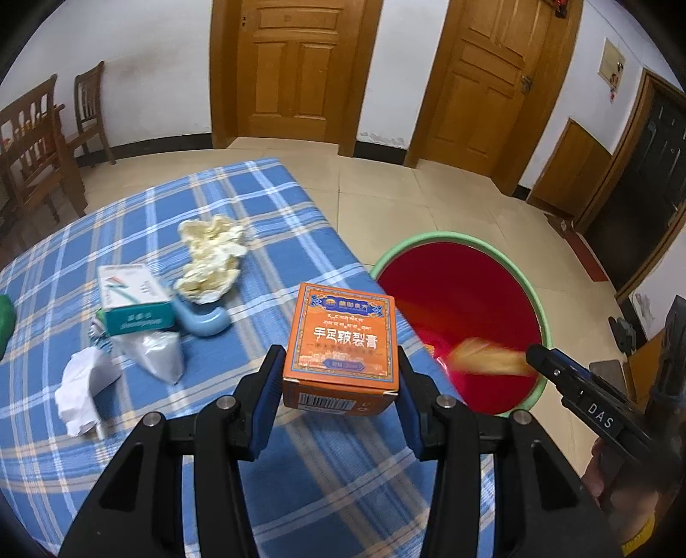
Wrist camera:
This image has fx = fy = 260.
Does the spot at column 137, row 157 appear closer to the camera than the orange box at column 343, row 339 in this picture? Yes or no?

No

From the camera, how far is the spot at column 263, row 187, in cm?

Approx. 30.6 cm

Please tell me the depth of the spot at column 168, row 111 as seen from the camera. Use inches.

Approx. 49.4 in

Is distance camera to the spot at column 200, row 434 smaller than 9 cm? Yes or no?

Yes

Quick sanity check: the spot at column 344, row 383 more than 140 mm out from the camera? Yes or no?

No

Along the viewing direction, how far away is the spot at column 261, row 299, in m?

Approx. 0.205 m

